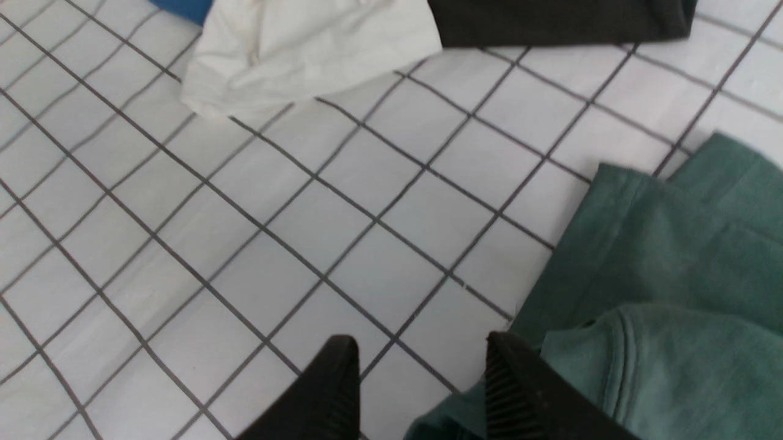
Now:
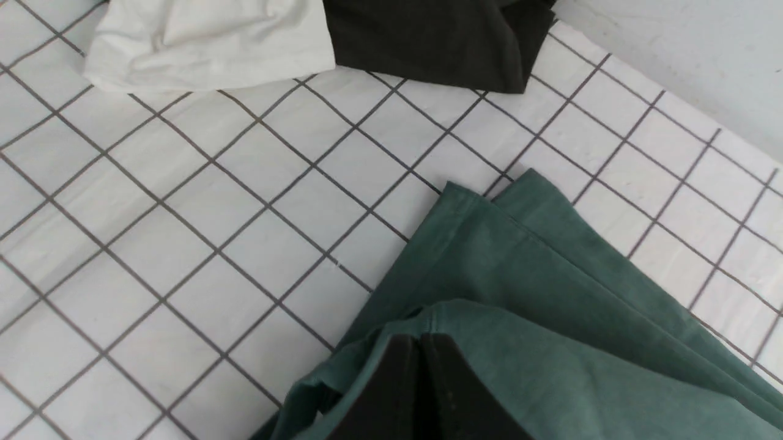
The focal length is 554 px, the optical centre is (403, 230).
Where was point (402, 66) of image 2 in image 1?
[522, 31]
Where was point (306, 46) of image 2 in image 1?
[406, 29]
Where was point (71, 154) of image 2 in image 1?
[174, 186]
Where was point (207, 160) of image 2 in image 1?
[309, 176]
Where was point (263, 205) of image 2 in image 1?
[371, 220]
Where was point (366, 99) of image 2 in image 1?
[481, 80]
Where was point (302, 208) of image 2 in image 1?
[416, 219]
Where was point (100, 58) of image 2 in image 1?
[196, 81]
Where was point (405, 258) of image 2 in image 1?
[552, 270]
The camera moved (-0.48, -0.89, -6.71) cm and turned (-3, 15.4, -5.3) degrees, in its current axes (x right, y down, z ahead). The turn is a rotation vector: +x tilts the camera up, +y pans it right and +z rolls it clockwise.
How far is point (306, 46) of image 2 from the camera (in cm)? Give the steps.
In image 1: (406, 29)
Lens distortion: small
Corrected for the turn = (406, 29) rotated by (3, -15.4, 5.3) degrees = (274, -17)
Shift in y = -17 − 46 = -63 px
Pixels from centre = -17 − 230 = -247 px
Depth = (focal length × move down − pixels from centre × move ahead) / shift = (554 × (-0.89) − (-247) × (-6.71)) / (-63) = (-493.06 − 1657.37) / (-63) = -2150.43 / (-63) = 34.1 cm
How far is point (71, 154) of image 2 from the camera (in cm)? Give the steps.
In image 1: (174, 186)
Lens distortion: small
Corrected for the turn = (174, 186) rotated by (3, -15.4, 5.3) degrees = (-22, 114)
Shift in x = -22 − 71 = -93 px
Pixels from centre = -22 − 403 = -425 px
Depth = (focal length × move right − pixels from centre × move ahead) / shift = (554 × (-0.48) − (-425) × (-6.71)) / (-93) = (-265.92 − 2851.75) / (-93) = -3117.67 / (-93) = 33.5 cm
